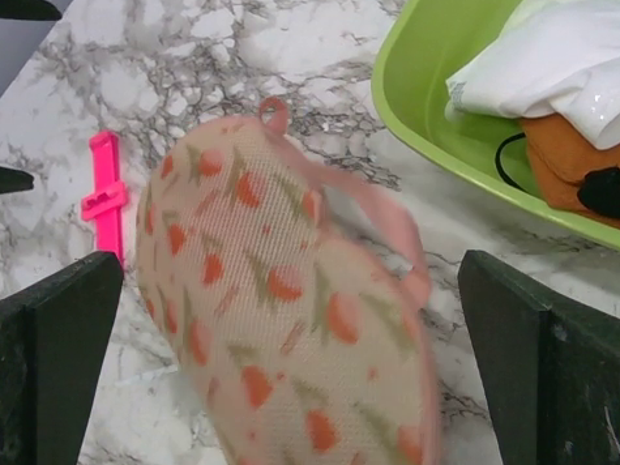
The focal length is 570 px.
Input: Could you estimate how far the bag at pixel (282, 311) is from the camera in centimetres?
Output: 31.7 cm
Input: If I wanted my jaws lined up with the bag at pixel (282, 311), how far would I slide sideways in centimetres?
Output: left by 0.9 cm
